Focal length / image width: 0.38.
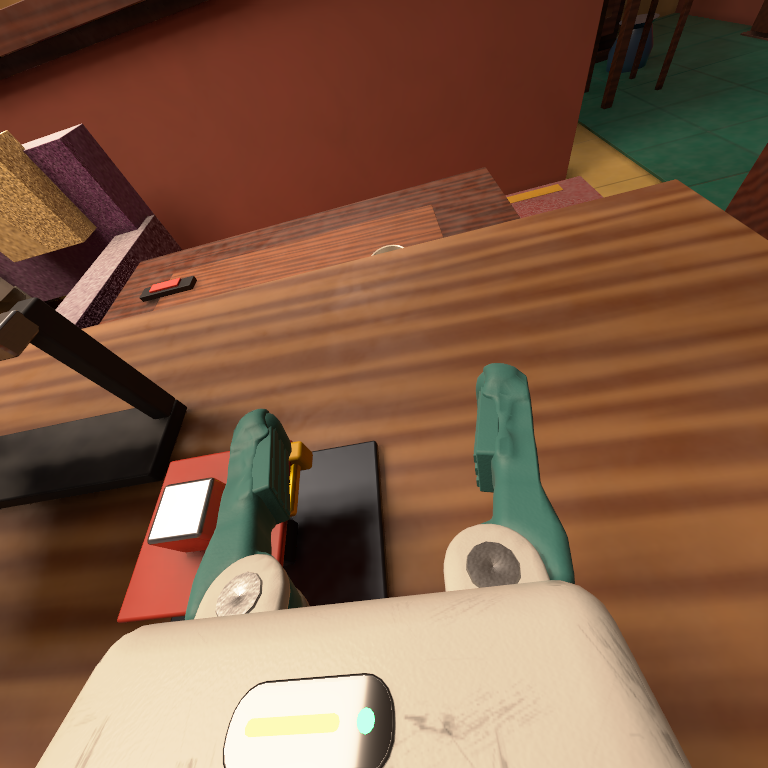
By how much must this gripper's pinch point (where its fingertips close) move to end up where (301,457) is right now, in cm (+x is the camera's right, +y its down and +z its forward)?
(-3.8, 2.6, 3.3)

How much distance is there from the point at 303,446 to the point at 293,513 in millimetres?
31

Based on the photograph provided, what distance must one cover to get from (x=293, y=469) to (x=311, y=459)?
0.040 ft

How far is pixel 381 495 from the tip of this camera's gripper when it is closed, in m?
0.10

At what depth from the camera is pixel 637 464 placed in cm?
18.7

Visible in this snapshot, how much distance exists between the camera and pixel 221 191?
1.70m

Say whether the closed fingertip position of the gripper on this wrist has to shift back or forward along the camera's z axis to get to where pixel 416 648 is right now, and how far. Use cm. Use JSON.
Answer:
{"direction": "back", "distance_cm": 8.4}

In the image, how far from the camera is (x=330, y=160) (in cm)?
162.3

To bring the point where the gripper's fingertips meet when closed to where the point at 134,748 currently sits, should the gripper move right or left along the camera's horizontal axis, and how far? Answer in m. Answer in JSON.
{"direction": "left", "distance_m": 0.026}

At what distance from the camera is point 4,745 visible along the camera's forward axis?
6.90 inches

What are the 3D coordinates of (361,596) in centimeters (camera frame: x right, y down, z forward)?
(-1.2, 11.4, 17.2)

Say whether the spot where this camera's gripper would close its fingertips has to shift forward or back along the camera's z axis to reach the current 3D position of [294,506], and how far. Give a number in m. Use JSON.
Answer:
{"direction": "forward", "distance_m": 0.025}

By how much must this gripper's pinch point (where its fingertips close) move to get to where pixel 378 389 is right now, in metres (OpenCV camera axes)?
(-0.002, -0.005, 0.136)

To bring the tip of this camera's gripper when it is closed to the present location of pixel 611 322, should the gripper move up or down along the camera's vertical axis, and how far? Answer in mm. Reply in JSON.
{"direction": "up", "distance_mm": 57}

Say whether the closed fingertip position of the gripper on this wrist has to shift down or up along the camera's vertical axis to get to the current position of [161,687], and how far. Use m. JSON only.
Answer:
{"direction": "down", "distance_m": 0.029}

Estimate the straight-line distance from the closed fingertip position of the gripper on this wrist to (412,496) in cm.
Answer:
10.5

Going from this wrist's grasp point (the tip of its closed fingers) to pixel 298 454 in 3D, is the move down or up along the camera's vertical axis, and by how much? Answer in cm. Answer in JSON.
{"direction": "down", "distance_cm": 2.5}

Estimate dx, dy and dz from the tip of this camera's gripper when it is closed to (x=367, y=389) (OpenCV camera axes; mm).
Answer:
(-11, -5, 139)

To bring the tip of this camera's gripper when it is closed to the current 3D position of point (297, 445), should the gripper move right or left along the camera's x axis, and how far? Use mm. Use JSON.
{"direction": "left", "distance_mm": 40}
